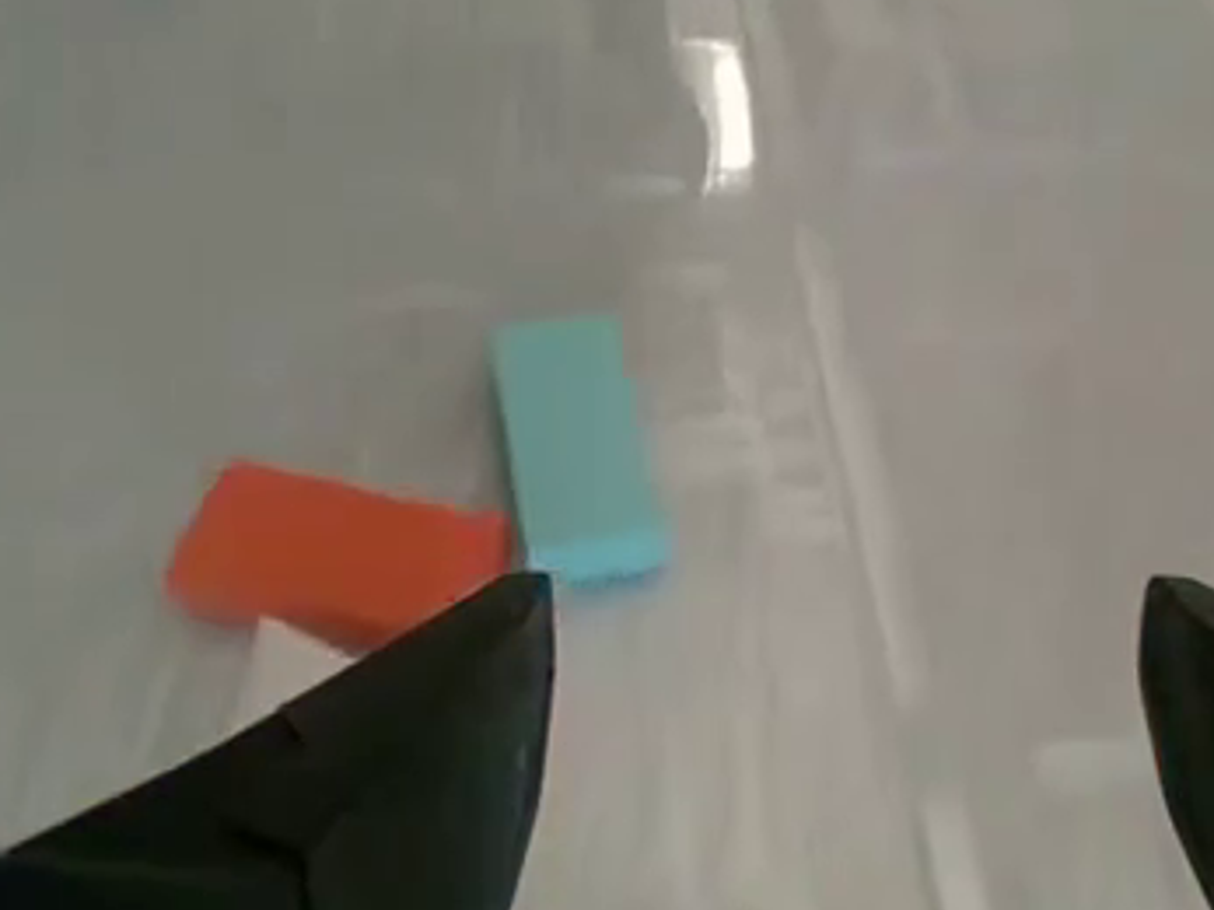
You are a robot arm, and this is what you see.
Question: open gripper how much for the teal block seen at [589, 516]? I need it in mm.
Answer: 29 millimeters

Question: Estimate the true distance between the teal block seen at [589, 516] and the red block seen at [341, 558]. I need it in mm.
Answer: 51 millimeters

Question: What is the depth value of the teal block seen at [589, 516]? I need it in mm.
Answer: 238 millimeters

